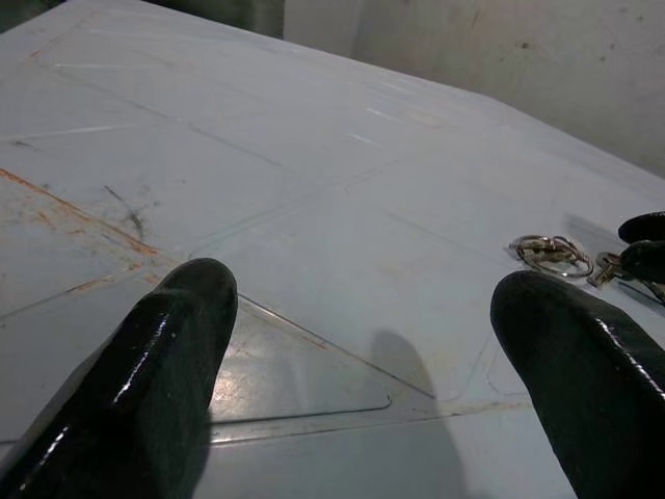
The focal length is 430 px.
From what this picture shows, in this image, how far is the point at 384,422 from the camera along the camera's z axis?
4.60 inches

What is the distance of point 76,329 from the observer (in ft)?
0.373

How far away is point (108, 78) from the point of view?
30.0 centimetres

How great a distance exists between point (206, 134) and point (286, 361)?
18.2cm

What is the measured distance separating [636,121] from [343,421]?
977 mm

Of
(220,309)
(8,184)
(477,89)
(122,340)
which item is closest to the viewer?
(122,340)

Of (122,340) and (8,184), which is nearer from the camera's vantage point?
(122,340)

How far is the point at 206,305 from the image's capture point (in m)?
0.081

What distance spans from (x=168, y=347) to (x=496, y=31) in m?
1.145

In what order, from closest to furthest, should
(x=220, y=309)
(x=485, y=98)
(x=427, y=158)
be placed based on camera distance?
1. (x=220, y=309)
2. (x=427, y=158)
3. (x=485, y=98)

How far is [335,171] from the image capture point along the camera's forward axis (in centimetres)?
26.6

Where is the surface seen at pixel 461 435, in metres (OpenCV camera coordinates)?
(0.035, 0.053, 0.120)

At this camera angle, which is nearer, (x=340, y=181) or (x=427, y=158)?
(x=340, y=181)

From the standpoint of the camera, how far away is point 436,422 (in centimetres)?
12.2

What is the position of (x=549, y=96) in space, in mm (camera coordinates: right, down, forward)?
(454, -328, 901)

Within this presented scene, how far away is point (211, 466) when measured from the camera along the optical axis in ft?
0.306

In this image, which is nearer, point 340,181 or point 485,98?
point 340,181

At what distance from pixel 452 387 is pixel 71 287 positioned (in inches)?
4.81

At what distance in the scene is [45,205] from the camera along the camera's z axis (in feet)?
0.512

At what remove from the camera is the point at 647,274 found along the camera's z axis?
0.760ft

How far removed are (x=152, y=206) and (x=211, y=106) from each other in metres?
0.158

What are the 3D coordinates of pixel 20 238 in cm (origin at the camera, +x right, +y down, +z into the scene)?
(-10.5, -0.3, 13.7)

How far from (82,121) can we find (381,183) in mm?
175
